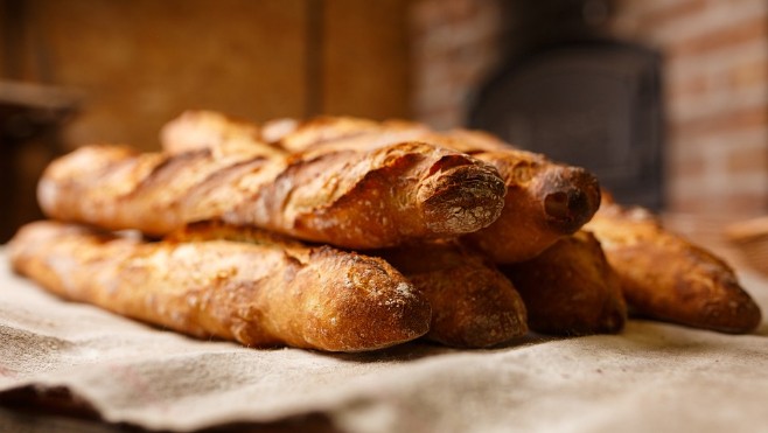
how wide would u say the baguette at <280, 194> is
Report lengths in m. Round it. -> I'd say 0.05 meters.
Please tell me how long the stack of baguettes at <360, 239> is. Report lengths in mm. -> Maybe 537 millimeters.
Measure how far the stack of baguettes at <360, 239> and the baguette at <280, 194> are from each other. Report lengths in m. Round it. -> Roughly 0.09 meters in a straight line.
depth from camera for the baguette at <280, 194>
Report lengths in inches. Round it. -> It's roughly 32 inches from the lens.
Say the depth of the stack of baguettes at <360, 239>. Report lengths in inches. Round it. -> Somewhere near 30 inches.
